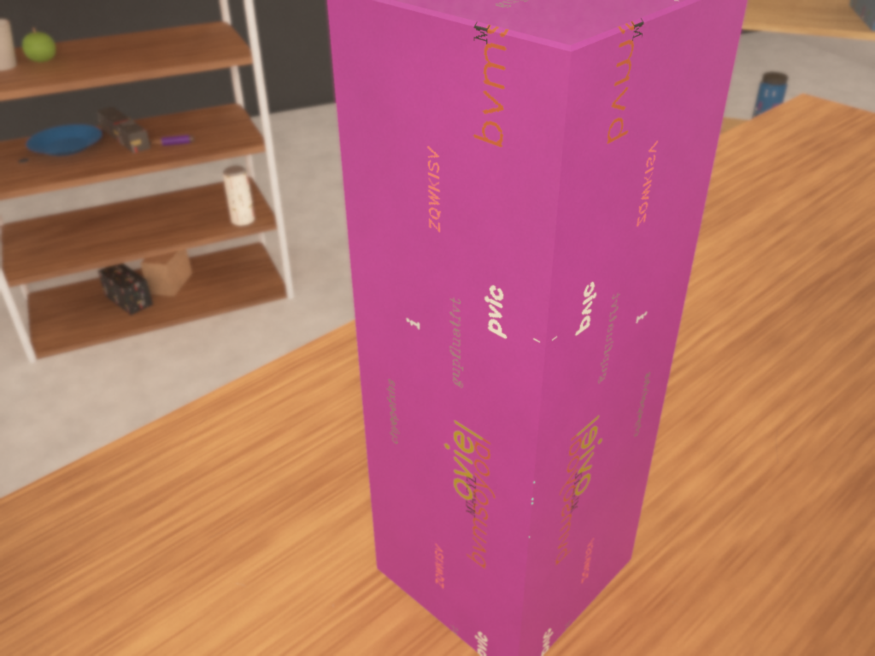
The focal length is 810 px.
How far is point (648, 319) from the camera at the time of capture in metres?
0.217

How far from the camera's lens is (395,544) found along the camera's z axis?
0.917 feet

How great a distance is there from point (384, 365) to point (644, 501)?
149 mm

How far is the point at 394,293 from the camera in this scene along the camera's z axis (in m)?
0.212

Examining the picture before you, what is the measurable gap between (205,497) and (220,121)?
1725mm

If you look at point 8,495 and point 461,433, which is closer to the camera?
point 461,433

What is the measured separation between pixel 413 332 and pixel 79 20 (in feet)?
9.267

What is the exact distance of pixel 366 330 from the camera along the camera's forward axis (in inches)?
9.08

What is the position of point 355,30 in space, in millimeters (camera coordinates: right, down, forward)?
(-18, -66, 178)

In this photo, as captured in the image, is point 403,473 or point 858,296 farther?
point 858,296

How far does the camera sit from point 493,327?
7.47 inches

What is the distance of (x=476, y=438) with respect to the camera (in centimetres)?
21.5

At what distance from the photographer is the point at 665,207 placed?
0.196 metres

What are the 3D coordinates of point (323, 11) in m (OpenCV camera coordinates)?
(-0.411, -1.140, 2.904)

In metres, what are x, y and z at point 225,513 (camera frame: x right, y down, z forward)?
(-0.085, 0.074, 0.323)

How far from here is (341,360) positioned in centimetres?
40.1

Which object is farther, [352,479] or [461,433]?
[352,479]

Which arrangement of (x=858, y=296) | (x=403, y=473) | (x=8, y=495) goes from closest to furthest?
(x=403, y=473) < (x=8, y=495) < (x=858, y=296)

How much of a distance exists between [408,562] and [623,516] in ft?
0.247

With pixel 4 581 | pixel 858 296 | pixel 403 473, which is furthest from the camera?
pixel 858 296

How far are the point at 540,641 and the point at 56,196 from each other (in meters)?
2.597

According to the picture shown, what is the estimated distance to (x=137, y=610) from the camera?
0.287m

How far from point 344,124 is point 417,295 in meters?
0.046
